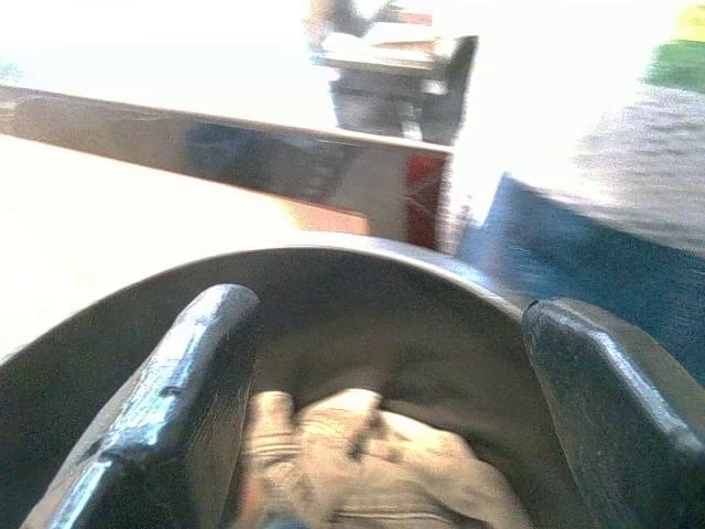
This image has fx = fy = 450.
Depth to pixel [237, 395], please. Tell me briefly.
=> From the viewpoint of this photo, pixel [237, 395] is 82 mm away.
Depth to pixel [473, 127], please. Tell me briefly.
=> From the viewpoint of this photo, pixel [473, 127] is 338 mm away.
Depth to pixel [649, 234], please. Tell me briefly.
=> From the viewpoint of this photo, pixel [649, 234] is 199 mm away.
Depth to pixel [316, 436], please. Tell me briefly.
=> From the viewpoint of this photo, pixel [316, 436] is 291 mm away.
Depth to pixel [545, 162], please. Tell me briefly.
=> From the viewpoint of this photo, pixel [545, 162] is 226 mm away.
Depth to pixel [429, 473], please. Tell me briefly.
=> From the viewpoint of this photo, pixel [429, 473] is 269 mm away.
